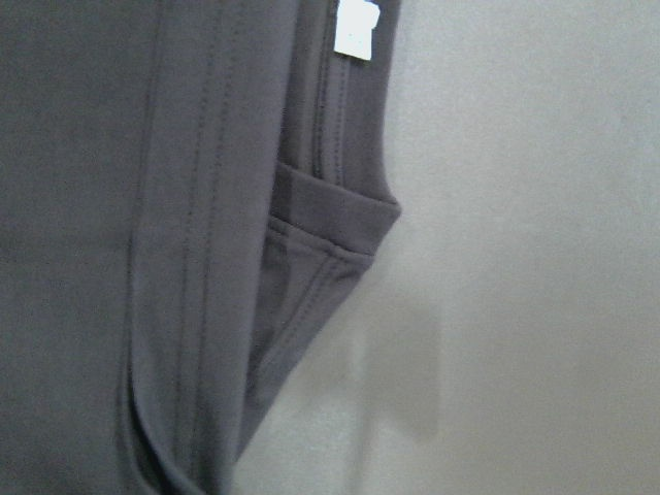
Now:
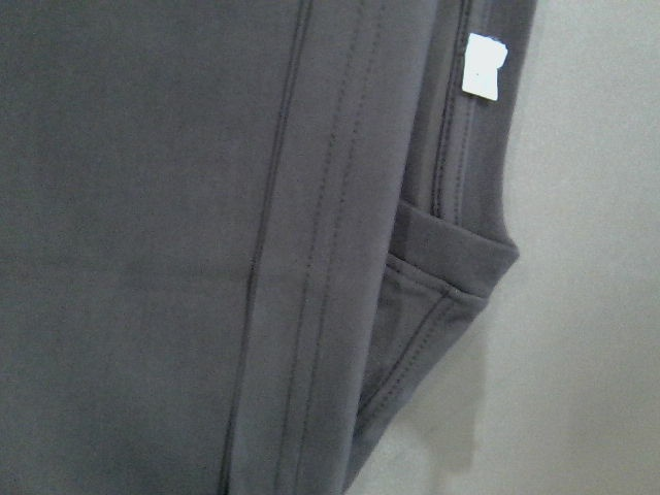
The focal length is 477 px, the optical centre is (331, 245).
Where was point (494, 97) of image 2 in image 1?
[368, 57]
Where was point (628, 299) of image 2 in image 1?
[516, 252]
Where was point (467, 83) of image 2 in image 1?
[340, 44]
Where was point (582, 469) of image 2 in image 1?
[479, 417]
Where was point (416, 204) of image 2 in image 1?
[297, 166]
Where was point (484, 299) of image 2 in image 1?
[369, 256]
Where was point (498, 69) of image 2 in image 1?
[372, 29]
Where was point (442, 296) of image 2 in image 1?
[328, 256]
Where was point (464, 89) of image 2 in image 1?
[337, 50]
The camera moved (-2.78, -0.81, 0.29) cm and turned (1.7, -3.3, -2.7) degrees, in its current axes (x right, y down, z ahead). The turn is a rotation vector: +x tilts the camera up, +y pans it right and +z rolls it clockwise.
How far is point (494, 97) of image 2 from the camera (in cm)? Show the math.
In image 1: (368, 57)
Lens distortion: small
Without the rotation = (368, 57) rotated by (-1.7, 3.3, 2.7) degrees = (404, 75)
Parallax in x = 404 - 494 = -90 px
Pixels from centre = 404 - 331 = 73 px
Depth = (focal length * move right - pixels from centre * move ahead) / parallax = (477 * (-2.78) - 73 * 0.29) / (-90) = (-1326.06 - 21.17) / (-90) = -1347.23 / (-90) = 15.0 cm
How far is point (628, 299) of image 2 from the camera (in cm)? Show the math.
In image 1: (516, 252)
Lens distortion: small
Without the rotation = (516, 252) rotated by (-1.7, 3.3, 2.7) degrees = (548, 276)
Parallax in x = 548 - 628 = -80 px
Pixels from centre = 548 - 331 = 217 px
Depth = (focal length * move right - pixels from centre * move ahead) / parallax = (477 * (-2.78) - 217 * 0.29) / (-80) = (-1326.06 - 62.93) / (-80) = -1388.99 / (-80) = 17.4 cm
